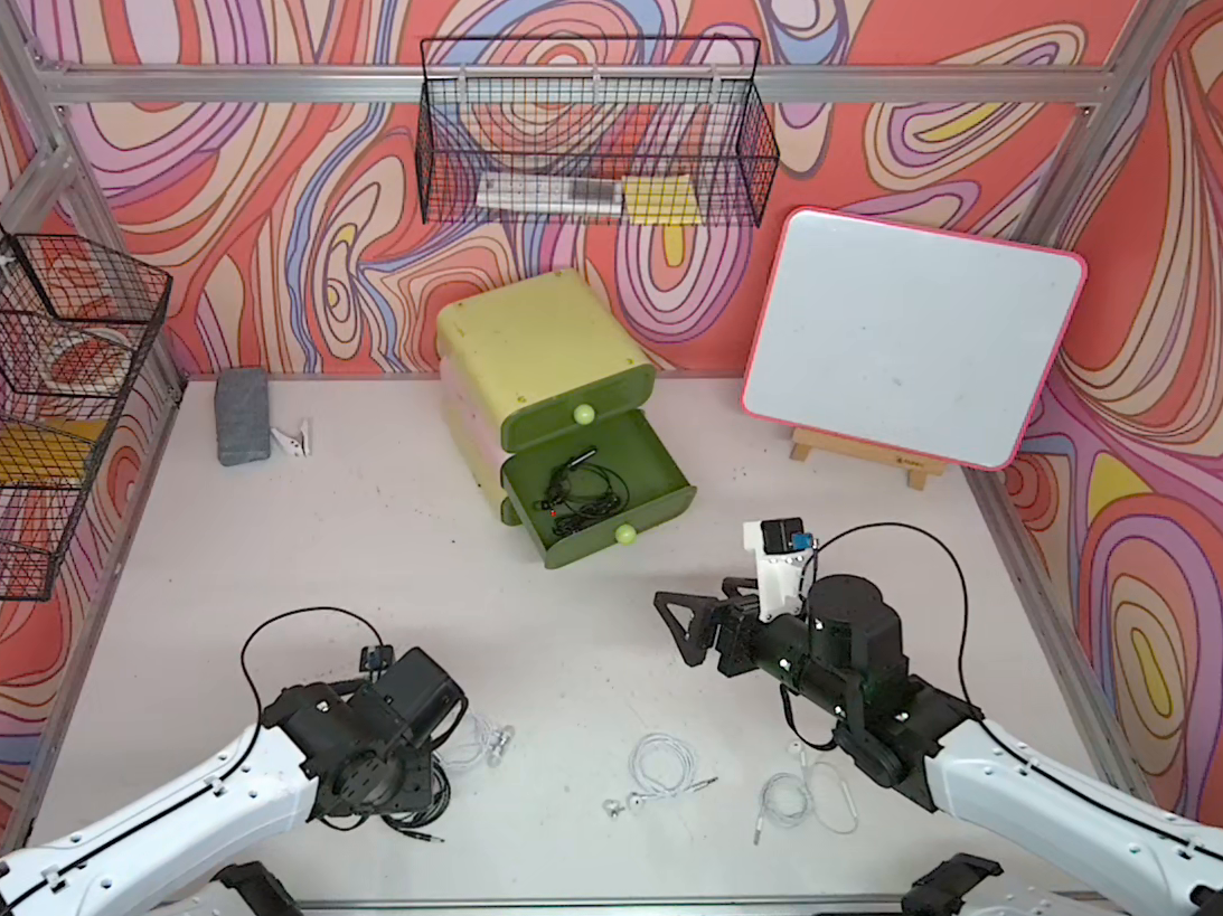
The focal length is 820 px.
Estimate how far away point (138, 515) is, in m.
1.103
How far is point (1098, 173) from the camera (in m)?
0.957
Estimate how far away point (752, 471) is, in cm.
111.3
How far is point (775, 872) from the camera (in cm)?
82.3
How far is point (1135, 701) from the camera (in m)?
0.914
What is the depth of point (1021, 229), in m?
1.056
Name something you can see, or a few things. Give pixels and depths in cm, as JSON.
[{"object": "black earphones with silver buds", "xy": [572, 512], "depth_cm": 96.0}, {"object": "green yellow drawer cabinet", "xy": [543, 389], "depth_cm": 90.7}, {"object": "pink framed whiteboard", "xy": [909, 337], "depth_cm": 103.2}, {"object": "small white clip", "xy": [297, 445], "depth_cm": 111.3}, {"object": "grey whiteboard eraser", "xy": [243, 399], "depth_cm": 116.2}, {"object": "wooden whiteboard easel", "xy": [918, 471], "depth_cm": 107.4}]
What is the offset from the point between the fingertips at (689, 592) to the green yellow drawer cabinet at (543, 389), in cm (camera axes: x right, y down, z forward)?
-14.8, -21.2, 7.0
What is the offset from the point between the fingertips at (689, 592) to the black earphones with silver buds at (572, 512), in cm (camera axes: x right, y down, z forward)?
-11.3, -7.2, 12.3
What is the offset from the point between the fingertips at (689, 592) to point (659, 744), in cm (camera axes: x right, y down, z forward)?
-2.5, 16.9, 3.9
